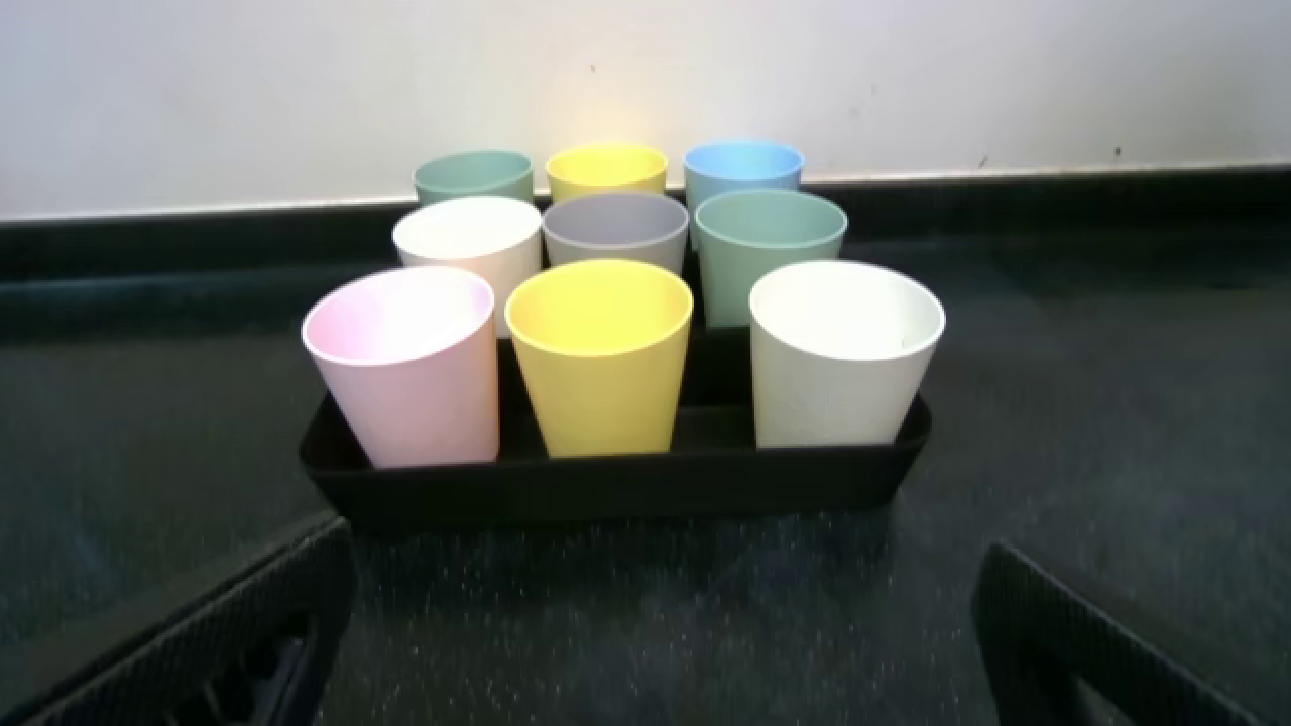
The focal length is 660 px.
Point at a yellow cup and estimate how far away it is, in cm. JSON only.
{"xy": [598, 313], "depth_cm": 30.3}
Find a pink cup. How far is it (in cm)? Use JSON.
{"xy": [396, 333], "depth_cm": 29.9}
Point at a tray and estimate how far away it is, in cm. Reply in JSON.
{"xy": [715, 476], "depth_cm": 27.1}
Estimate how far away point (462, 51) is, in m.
0.455
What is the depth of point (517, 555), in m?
0.277
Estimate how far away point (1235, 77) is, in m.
0.449
